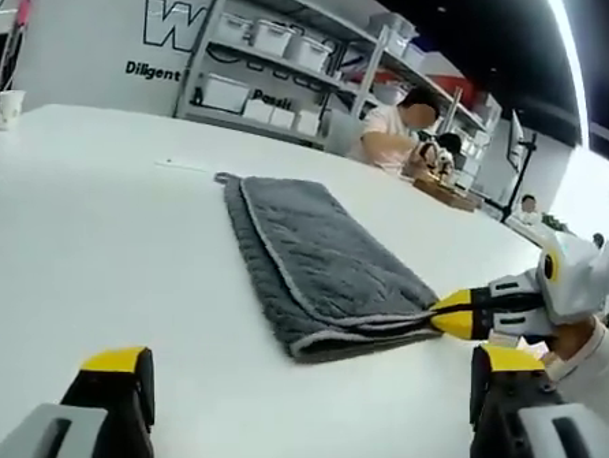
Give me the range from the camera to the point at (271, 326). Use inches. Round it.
9 in

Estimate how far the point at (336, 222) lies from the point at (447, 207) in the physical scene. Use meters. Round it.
0.99 m

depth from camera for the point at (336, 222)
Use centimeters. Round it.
42 cm

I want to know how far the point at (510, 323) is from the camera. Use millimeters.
217 mm

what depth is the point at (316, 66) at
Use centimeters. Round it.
218 cm

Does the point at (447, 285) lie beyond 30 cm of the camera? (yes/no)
yes

